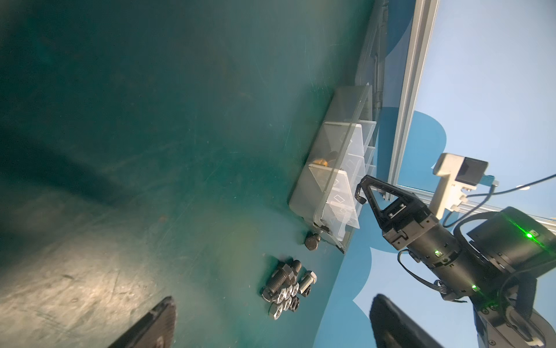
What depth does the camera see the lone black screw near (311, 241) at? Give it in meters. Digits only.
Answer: 0.354
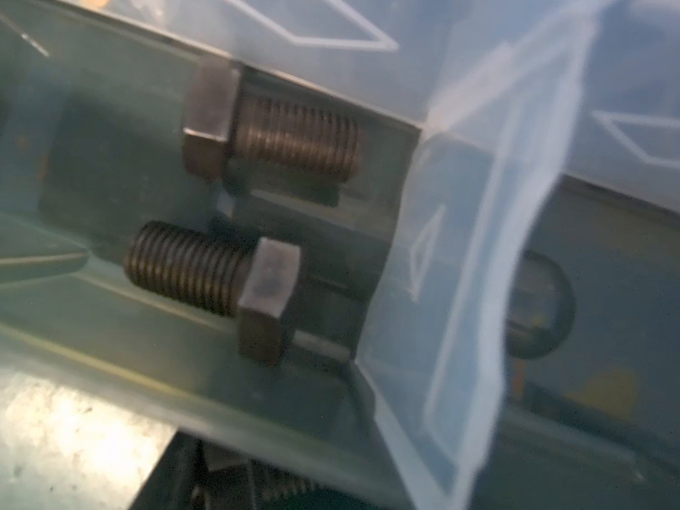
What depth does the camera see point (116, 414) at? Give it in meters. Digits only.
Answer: 0.092
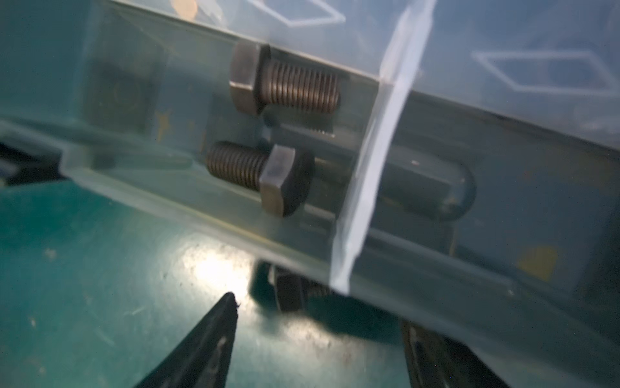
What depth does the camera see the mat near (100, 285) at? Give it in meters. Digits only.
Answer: 0.116
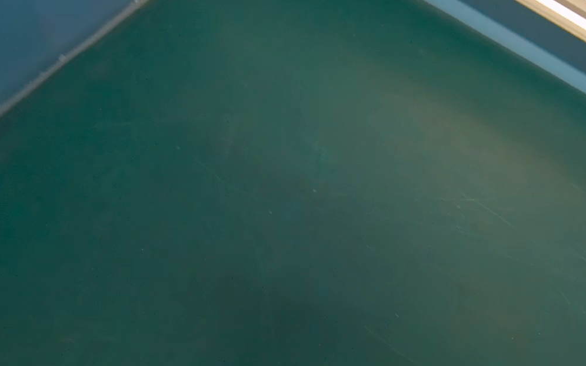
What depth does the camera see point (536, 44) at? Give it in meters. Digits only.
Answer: 0.371
